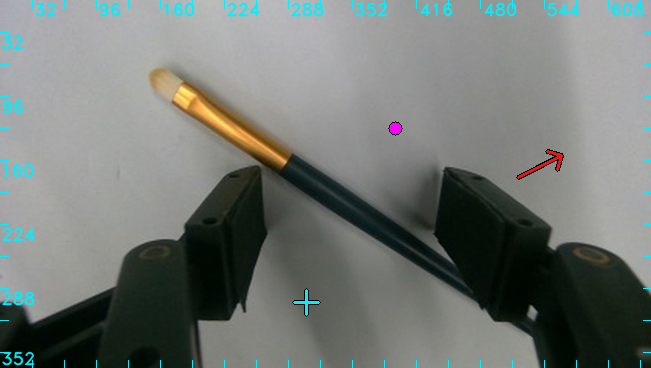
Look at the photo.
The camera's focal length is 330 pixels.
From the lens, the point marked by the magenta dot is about 10.1 cm away.
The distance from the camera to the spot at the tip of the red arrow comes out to 10.6 cm.
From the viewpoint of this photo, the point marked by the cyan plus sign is 11.3 cm away.
